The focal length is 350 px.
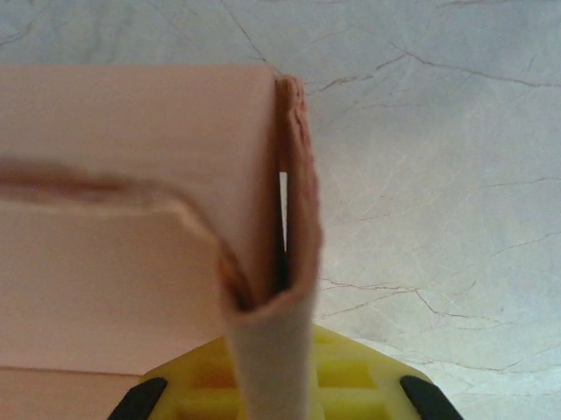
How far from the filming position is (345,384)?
2.86 inches

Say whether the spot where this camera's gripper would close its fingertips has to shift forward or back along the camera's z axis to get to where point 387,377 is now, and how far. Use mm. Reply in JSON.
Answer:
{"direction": "back", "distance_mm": 30}

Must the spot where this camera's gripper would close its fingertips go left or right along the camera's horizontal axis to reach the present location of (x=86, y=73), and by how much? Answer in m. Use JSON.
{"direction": "left", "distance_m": 0.059}

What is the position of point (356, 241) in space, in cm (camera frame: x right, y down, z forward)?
(2.9, 1.1, 12.7)

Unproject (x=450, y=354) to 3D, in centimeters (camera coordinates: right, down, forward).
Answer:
(7.5, 6.2, 14.8)

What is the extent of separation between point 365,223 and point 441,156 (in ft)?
0.113

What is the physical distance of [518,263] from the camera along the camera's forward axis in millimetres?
134

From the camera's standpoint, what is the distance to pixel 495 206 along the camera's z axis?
4.92 inches

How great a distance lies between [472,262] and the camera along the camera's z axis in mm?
132

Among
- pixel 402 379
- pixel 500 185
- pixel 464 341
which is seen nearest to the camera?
pixel 402 379

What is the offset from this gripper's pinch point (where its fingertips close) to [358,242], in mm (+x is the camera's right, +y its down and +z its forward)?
(29, -23, 34)

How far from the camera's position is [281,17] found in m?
0.101

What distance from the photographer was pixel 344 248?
0.418 feet

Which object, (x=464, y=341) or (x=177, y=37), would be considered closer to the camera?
(x=177, y=37)

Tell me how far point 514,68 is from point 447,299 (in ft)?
0.284

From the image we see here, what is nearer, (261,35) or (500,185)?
(261,35)

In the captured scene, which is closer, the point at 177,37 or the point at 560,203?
the point at 177,37

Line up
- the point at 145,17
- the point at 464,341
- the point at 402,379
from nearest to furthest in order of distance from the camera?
1. the point at 402,379
2. the point at 145,17
3. the point at 464,341

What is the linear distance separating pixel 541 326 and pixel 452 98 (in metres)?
0.108

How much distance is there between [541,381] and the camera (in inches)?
6.13

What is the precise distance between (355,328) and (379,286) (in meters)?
0.021

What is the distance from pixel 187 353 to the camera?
0.240 feet

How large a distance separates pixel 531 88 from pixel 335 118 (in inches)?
2.56

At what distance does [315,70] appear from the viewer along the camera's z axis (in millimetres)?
106

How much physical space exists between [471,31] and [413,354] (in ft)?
0.408

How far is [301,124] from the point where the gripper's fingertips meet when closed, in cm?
6.4

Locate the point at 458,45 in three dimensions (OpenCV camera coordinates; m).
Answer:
(0.056, -0.052, 0.106)
